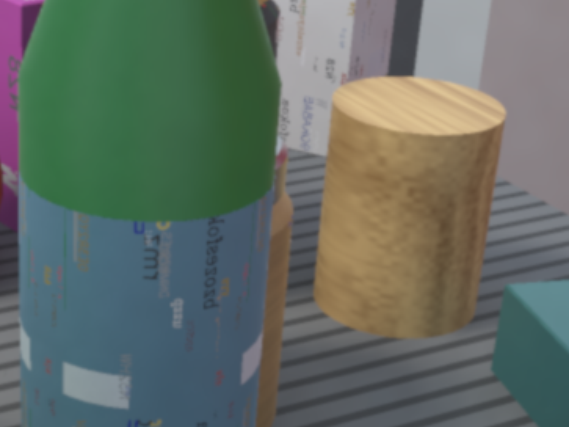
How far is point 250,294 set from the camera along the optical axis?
0.315 meters

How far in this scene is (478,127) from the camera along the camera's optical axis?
47.1 centimetres

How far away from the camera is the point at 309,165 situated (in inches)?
25.23

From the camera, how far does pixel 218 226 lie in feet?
0.980

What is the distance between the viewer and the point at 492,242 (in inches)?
22.68

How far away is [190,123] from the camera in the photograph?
0.285 m

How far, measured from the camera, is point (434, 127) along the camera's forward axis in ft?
1.536

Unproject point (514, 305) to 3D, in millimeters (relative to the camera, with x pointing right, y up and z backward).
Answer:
(76, -30, -456)

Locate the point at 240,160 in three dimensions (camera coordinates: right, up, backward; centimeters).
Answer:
(-1.0, 1.1, -29.6)

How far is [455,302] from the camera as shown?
495 mm

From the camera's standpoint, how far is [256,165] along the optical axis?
0.989ft

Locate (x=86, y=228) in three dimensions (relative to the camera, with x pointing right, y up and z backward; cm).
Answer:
(-4.3, -0.3, -29.4)
